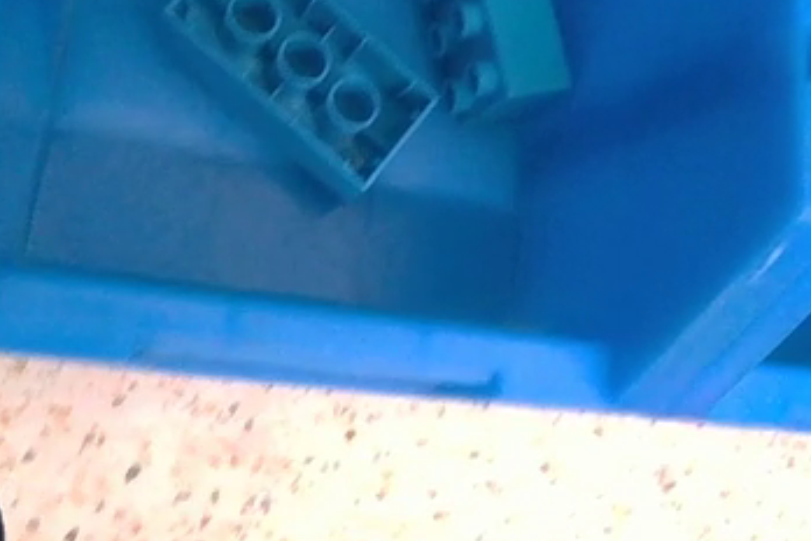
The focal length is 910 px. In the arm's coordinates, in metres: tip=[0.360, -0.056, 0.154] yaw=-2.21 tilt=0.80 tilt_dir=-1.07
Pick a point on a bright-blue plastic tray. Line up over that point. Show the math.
Bright-blue plastic tray: pixel (255, 332)
Spot straight below the gripper: (203, 445)
Error right in the picture ≈ 0.000 m
Error up in the picture ≈ 0.024 m
Picture right, in the arm's axes = (cos(yaw), sin(yaw)) = (cos(-2.21), sin(-2.21)) = (-0.597, -0.803)
Picture up, in the arm's axes = (-sin(yaw), cos(yaw)) = (0.803, -0.597)
Move = error right × picture right + error up × picture up = 0.000 × (-0.597, -0.803) + 0.024 × (0.803, -0.597) = (0.019, -0.014) m
New position = tip + move = (0.360, -0.056) + (0.019, -0.014) = (0.379, -0.070) m
Length of the move = √(0.019² + (-0.014)²) = 0.024 m
Already lined up (within 0.02 m)? 0.024 ≥ 0.02, so no
